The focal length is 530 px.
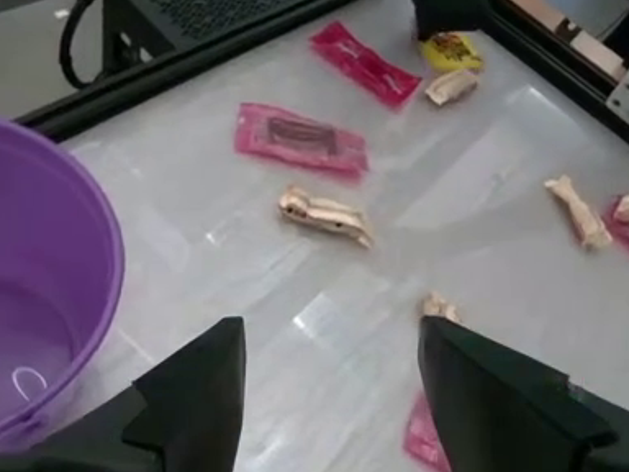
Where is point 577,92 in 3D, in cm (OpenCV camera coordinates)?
(30.4, -16.6, 63.9)

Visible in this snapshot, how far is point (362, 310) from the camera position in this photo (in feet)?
1.236

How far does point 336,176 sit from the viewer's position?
0.440 metres

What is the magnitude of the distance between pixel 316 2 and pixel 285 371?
1.287 ft

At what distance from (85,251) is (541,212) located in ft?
1.356

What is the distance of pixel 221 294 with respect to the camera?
34.6 cm

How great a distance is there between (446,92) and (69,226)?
1.332ft

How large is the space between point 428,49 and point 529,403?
56.8 cm

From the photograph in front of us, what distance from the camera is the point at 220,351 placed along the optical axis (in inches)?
3.40

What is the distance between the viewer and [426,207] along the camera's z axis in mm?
457

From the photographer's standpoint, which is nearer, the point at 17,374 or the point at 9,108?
the point at 17,374

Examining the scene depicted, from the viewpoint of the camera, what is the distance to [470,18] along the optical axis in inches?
20.28

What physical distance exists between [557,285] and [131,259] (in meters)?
0.346

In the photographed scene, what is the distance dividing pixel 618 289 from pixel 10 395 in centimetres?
48.2

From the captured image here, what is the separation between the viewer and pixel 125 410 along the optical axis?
66 millimetres

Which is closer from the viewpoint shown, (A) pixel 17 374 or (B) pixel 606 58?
(A) pixel 17 374

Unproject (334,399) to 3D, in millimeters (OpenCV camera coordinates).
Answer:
(13, 103, 332)

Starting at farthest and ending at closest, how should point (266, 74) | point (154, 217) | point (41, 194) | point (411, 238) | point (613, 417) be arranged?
point (266, 74)
point (411, 238)
point (154, 217)
point (41, 194)
point (613, 417)

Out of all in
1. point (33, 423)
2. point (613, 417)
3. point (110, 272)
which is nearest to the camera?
point (613, 417)

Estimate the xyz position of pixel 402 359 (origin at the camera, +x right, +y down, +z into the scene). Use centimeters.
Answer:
(6.0, 8.5, 36.5)

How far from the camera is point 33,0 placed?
1.623 metres

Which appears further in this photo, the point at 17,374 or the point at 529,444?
the point at 17,374

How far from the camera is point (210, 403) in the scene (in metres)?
0.076
